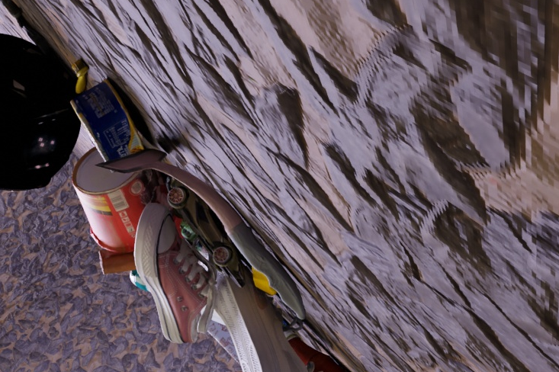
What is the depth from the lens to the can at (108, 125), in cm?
81.6
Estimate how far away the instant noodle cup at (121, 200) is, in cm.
98.1
